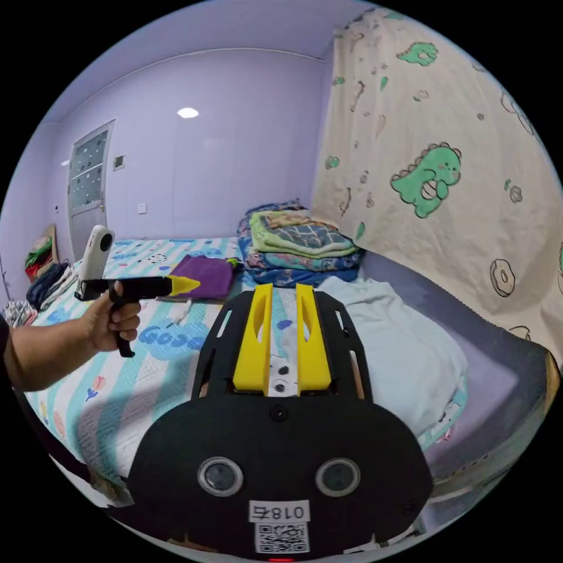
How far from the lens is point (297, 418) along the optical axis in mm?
44

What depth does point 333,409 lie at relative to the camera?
46 millimetres

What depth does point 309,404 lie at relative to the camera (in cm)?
4.7
